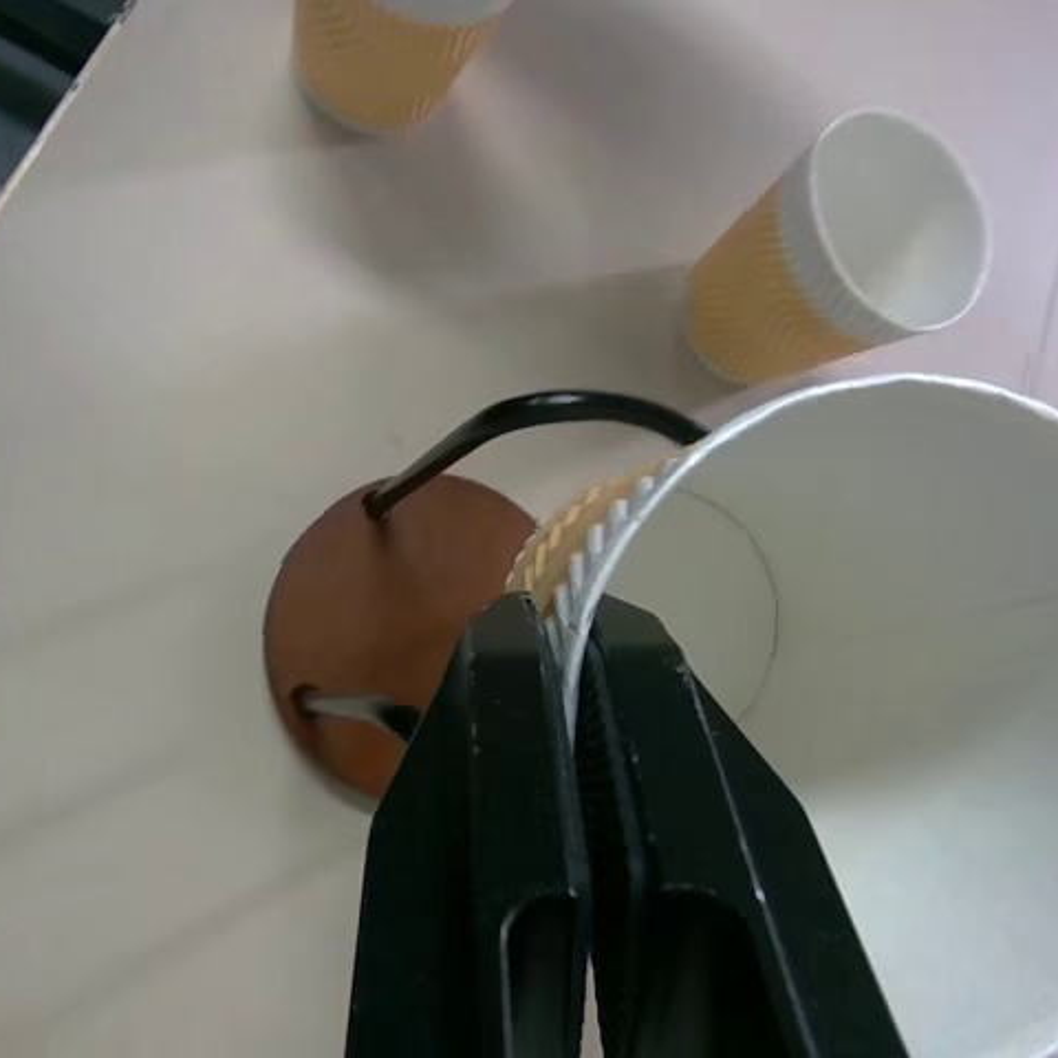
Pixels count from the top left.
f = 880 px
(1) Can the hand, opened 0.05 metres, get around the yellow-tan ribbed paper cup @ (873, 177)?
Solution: No.
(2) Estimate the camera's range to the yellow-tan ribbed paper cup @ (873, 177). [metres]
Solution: About 0.290 metres.
